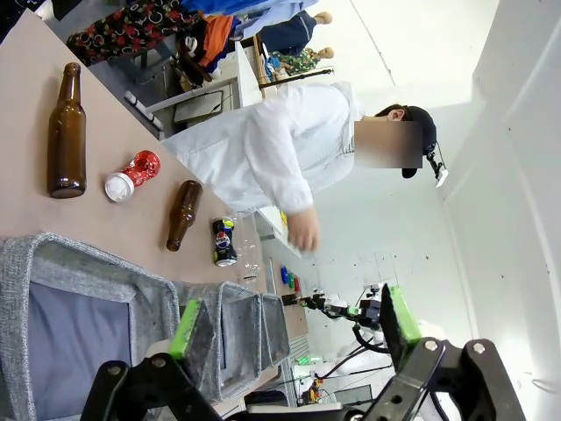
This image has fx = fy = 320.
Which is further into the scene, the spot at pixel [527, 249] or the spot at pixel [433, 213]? the spot at pixel [433, 213]
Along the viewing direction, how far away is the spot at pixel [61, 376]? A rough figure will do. 0.3 m
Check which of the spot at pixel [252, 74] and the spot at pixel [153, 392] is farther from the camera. the spot at pixel [252, 74]
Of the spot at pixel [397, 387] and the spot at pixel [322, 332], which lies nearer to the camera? the spot at pixel [397, 387]
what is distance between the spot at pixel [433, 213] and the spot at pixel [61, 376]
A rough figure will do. 4.2 m
